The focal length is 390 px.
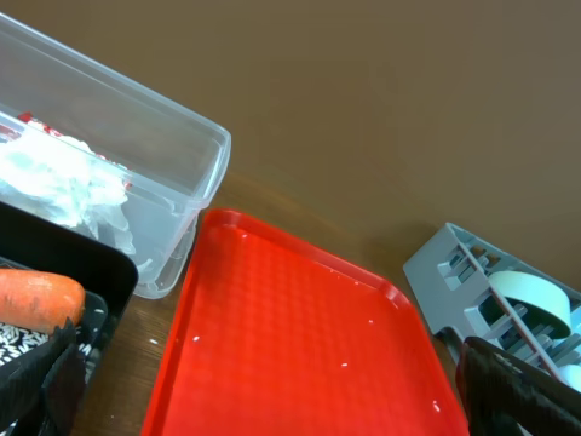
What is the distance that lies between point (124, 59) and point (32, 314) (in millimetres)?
416

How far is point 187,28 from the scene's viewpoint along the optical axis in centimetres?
51.3

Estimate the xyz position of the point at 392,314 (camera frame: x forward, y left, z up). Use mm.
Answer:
(509, -130, -123)

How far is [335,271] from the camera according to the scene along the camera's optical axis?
51.9cm

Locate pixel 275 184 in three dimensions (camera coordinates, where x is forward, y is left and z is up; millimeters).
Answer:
(625, 25, 53)

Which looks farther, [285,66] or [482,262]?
[482,262]

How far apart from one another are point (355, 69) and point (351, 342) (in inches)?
14.04

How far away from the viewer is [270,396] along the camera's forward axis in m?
0.306

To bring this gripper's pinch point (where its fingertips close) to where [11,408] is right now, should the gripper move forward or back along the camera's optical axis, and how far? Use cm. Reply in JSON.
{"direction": "back", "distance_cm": 2.6}

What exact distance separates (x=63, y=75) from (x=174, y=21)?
0.604 feet

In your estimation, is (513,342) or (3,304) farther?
(513,342)

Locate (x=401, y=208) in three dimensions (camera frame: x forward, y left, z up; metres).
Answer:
(0.646, -0.178, 0.015)

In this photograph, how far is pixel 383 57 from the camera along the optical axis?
1.755 feet

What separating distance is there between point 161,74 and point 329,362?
17.15 inches

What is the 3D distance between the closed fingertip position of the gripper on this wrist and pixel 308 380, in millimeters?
268

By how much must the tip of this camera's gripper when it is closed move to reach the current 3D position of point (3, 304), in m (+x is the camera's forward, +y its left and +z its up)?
(0.129, 0.166, -0.018)

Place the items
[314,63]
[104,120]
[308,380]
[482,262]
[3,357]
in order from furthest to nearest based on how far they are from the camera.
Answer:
1. [482,262]
2. [314,63]
3. [104,120]
4. [308,380]
5. [3,357]

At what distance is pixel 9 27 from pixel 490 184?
2.149 feet

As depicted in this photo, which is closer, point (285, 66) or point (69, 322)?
point (69, 322)

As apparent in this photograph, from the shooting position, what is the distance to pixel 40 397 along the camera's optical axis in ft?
0.251

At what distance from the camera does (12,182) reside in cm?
27.0

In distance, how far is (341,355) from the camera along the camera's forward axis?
39.1 cm

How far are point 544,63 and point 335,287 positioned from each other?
413 mm

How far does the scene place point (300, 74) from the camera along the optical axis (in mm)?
544

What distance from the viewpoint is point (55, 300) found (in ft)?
0.767

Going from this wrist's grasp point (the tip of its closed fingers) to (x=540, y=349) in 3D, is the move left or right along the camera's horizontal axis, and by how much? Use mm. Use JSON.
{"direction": "right", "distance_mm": 257}

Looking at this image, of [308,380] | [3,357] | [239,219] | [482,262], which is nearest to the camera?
[3,357]
